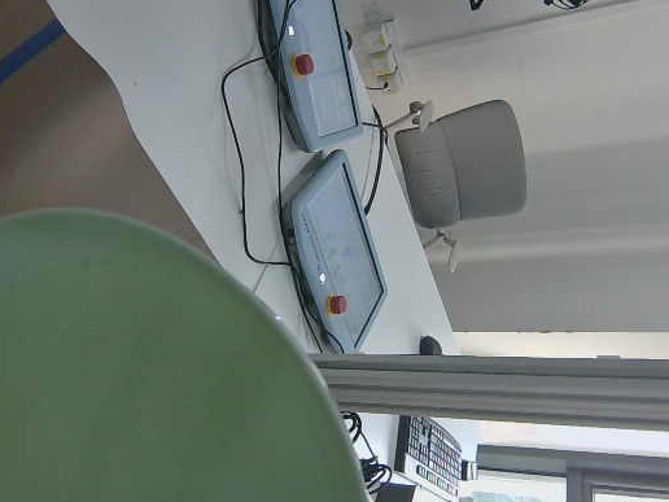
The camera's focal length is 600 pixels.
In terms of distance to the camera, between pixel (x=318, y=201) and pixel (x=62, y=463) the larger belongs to pixel (x=318, y=201).
